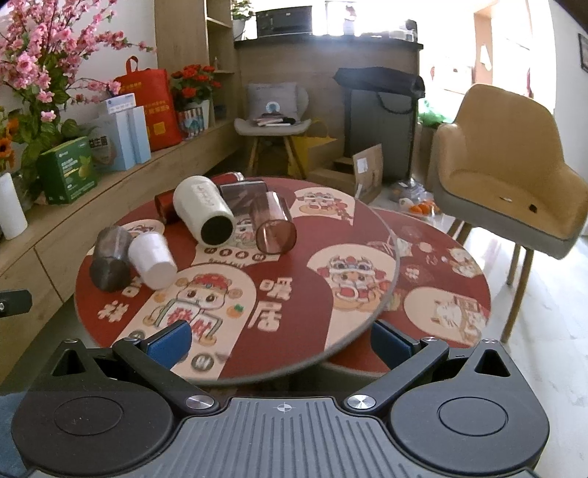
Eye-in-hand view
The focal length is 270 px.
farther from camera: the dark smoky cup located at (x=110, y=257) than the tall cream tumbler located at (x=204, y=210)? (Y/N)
N
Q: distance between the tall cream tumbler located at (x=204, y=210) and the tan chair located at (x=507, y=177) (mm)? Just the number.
1082
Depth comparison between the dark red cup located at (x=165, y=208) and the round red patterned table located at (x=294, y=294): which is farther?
dark red cup
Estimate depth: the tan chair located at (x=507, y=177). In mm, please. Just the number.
769
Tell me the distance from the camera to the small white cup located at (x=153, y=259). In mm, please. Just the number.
332
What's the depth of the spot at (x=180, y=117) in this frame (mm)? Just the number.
1163
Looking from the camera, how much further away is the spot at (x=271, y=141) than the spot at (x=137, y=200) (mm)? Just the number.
821
